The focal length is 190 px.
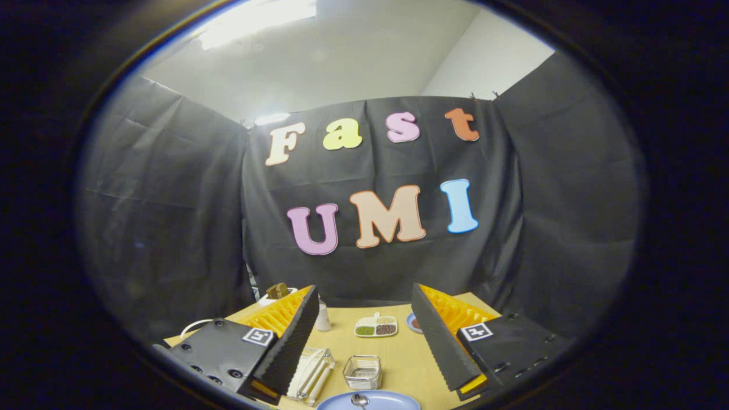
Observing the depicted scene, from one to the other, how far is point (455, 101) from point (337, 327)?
67.62 inches

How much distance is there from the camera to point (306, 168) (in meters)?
1.08

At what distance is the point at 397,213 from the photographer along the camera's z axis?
96.1 centimetres

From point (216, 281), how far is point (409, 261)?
1.11 meters

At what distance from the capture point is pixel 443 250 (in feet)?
2.87

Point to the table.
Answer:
(403,357)

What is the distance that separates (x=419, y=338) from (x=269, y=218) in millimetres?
1048

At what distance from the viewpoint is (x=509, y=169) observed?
88.0 centimetres

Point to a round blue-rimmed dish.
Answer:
(414, 323)

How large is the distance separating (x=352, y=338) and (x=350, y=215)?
68.4cm

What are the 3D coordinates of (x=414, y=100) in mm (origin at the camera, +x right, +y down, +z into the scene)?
(350, -862, 1129)

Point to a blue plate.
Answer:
[372,402]

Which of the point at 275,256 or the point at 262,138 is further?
the point at 262,138

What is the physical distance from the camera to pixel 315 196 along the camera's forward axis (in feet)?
3.41

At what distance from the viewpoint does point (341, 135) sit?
1119mm

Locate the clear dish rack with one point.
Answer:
(311, 372)

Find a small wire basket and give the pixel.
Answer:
(362, 371)

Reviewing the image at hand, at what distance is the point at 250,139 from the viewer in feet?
3.72

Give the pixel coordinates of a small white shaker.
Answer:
[322, 318]

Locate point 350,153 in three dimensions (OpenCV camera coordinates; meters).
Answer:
(-0.085, -0.350, 1.078)

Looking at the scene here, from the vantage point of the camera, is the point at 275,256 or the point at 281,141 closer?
the point at 275,256

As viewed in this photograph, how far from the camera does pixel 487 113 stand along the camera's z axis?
39.41 inches

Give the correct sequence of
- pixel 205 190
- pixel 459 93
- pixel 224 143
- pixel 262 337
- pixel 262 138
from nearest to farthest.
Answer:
1. pixel 262 337
2. pixel 205 190
3. pixel 224 143
4. pixel 262 138
5. pixel 459 93
